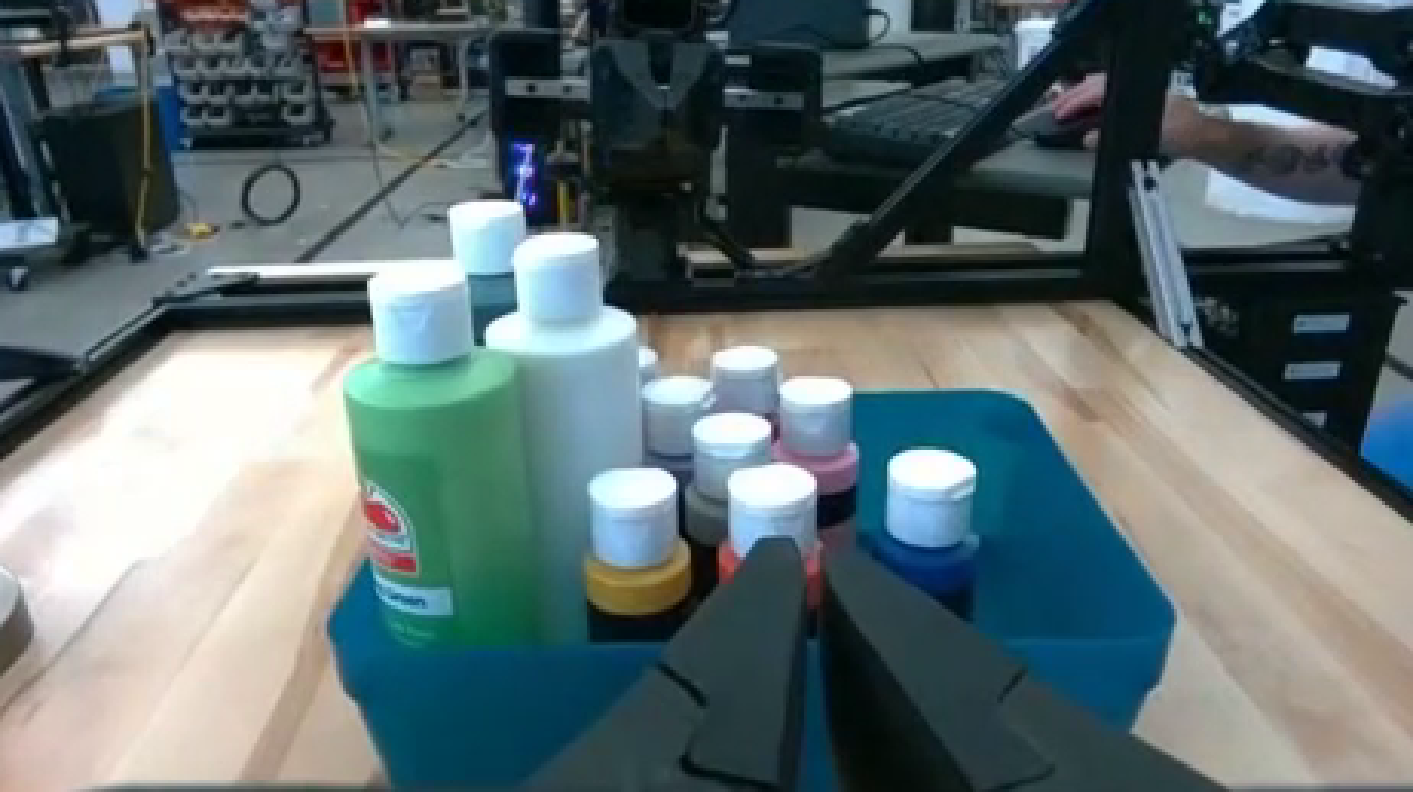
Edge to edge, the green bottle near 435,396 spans 4.4 centimetres.
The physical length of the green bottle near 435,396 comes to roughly 11.2 centimetres.
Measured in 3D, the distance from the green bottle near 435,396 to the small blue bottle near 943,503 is 15.1 centimetres.
